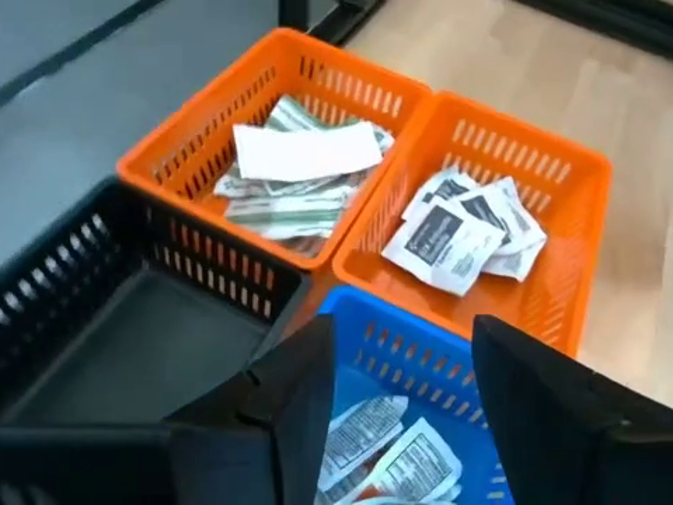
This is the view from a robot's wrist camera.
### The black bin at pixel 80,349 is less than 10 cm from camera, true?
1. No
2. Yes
1

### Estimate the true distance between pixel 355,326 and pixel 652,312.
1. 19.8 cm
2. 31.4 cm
1

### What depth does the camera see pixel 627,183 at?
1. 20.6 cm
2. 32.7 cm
2

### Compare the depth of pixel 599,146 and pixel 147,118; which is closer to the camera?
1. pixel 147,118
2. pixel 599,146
2

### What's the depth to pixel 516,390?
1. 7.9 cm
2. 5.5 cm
1

